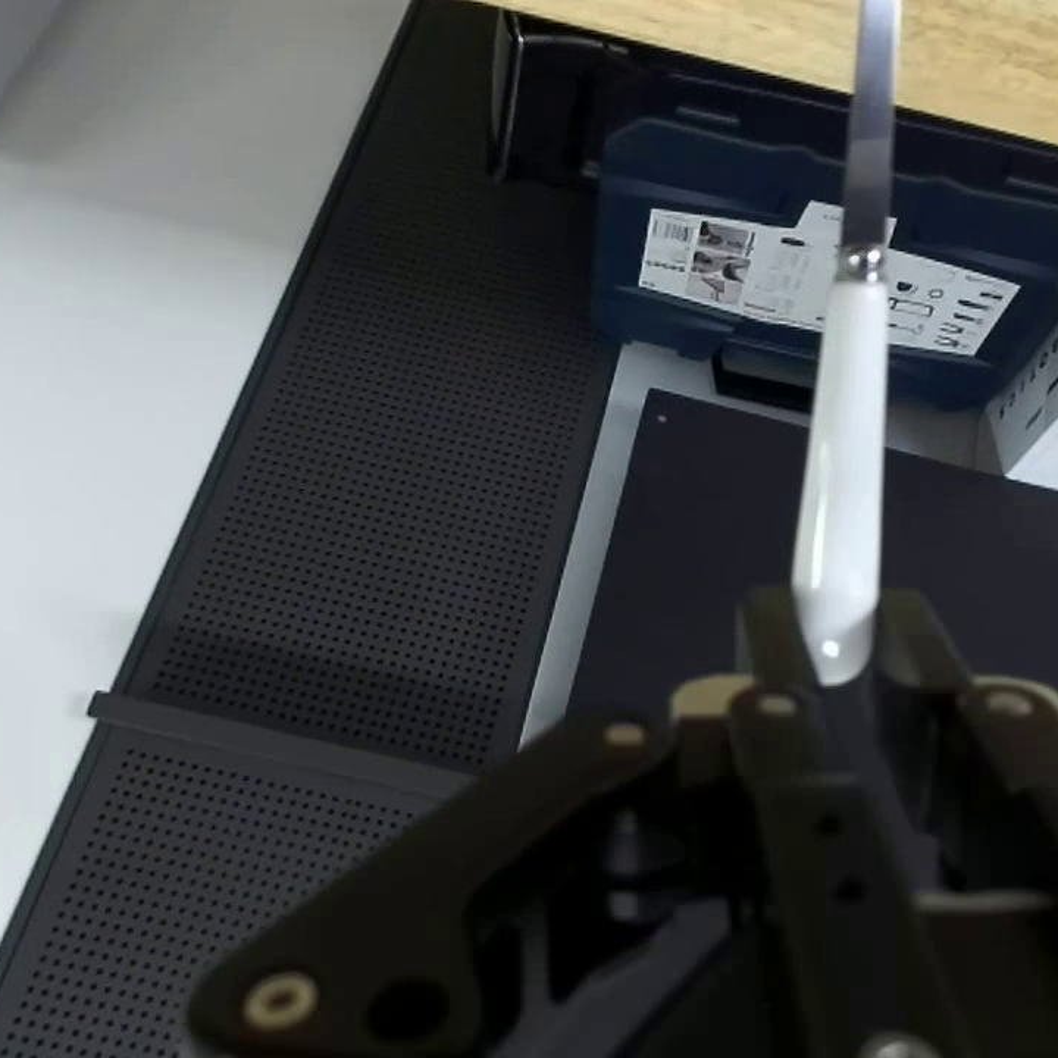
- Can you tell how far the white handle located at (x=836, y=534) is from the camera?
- Looks like 15.7 cm.
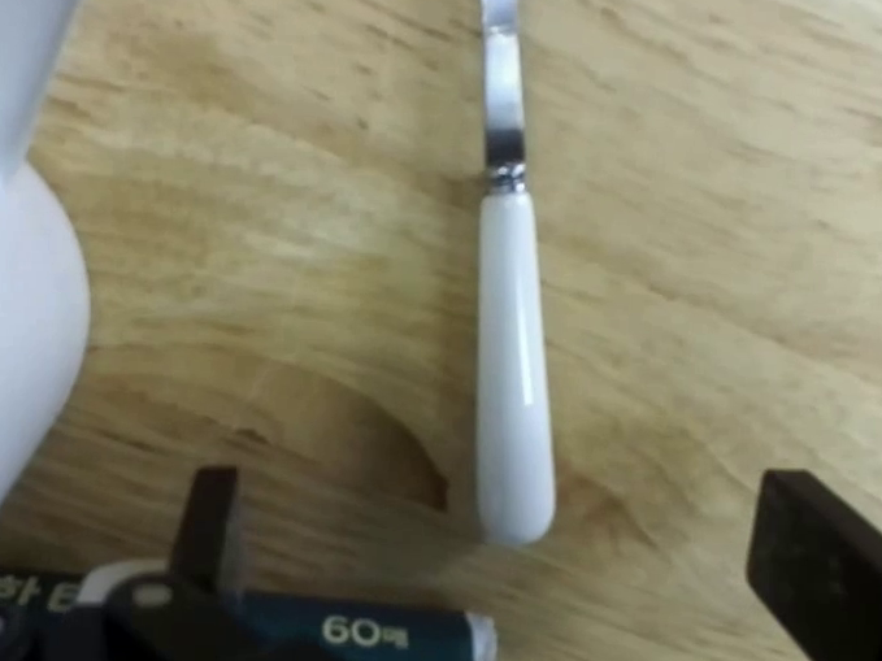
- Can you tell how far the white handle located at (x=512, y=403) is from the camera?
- Looks like 16.3 cm.
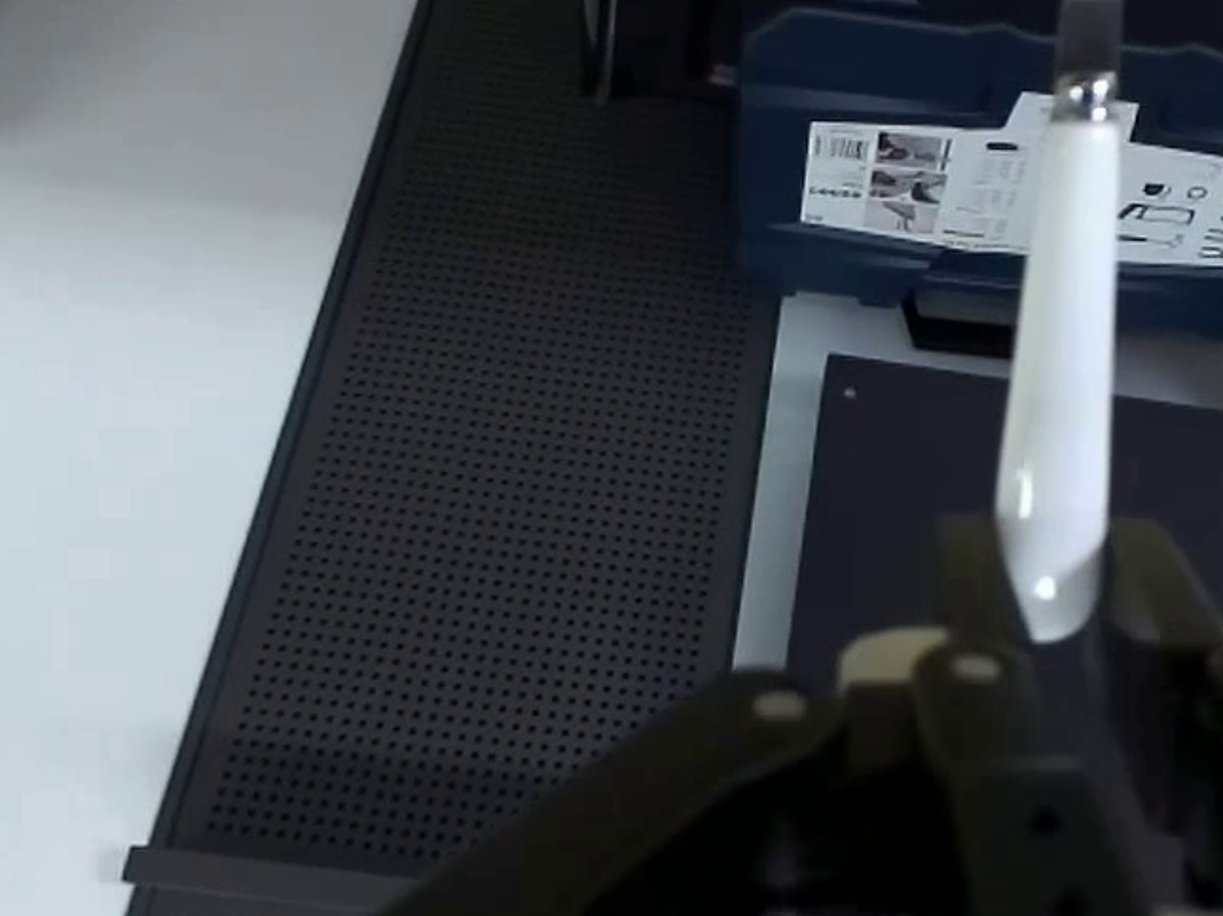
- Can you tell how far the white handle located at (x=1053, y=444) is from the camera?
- Looks like 15.7 cm.
